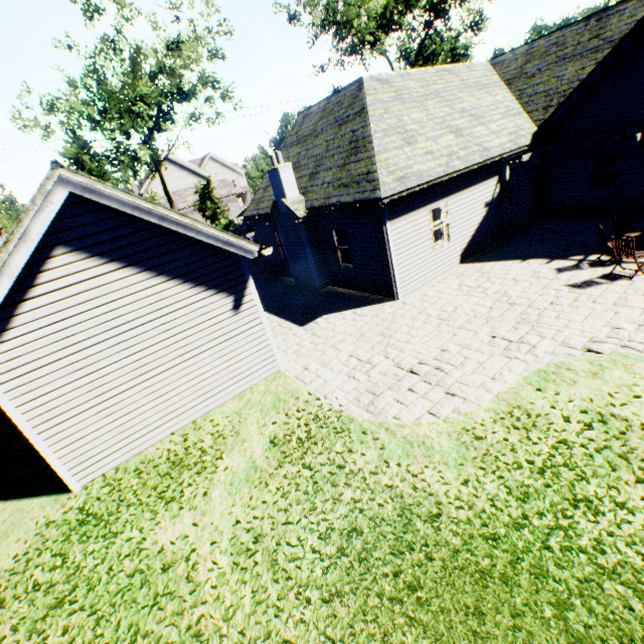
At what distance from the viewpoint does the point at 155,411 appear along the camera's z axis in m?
7.32

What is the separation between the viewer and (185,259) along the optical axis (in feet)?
23.0

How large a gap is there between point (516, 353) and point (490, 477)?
3342 mm

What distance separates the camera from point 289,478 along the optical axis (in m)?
5.65

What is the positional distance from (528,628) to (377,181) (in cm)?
1005

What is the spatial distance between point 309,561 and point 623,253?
1092 cm

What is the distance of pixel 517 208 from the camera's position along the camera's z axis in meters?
14.5

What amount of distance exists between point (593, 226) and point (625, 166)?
8.37 feet

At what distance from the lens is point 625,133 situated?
11102 millimetres

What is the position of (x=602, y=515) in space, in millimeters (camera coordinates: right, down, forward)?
(3451, 2385, 3965)

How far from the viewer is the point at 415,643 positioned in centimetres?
332

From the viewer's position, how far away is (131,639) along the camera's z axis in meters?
4.00

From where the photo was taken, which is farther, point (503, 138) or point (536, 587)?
point (503, 138)

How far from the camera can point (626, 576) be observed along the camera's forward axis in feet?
11.2

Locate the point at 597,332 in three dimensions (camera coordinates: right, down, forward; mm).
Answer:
(6013, 231, 7035)

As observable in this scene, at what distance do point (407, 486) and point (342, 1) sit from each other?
3625 cm

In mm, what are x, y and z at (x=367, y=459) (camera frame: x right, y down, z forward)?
(795, 2386, 5594)

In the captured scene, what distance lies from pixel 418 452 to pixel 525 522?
1711 mm

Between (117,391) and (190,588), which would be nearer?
(190,588)

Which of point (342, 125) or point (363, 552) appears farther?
point (342, 125)

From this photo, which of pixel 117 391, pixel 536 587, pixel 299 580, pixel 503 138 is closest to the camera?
pixel 536 587

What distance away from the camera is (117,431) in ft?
22.8

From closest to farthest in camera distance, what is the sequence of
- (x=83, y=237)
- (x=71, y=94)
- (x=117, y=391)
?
(x=83, y=237) → (x=117, y=391) → (x=71, y=94)
